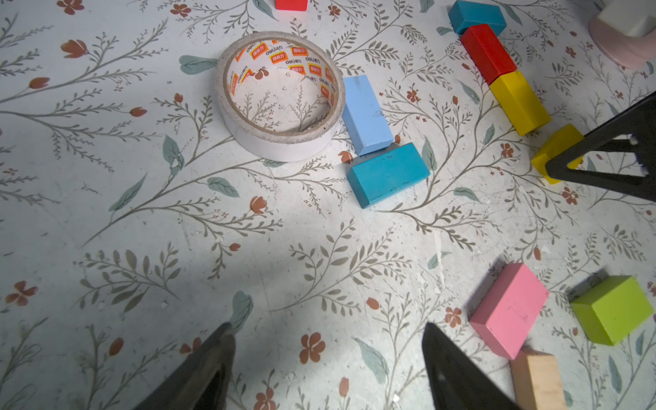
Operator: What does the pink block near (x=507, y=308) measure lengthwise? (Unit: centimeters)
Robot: It measures roughly 6.2 centimeters.
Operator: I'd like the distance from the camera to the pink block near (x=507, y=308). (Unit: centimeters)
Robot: 16.3 centimeters, roughly.
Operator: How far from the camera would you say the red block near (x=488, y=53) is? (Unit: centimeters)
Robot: Somewhere near 24.0 centimeters.
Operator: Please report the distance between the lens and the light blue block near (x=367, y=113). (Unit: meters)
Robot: About 0.186 meters from the camera.
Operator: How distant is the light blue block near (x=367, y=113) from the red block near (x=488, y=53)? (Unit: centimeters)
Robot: It comes to 16.6 centimeters.
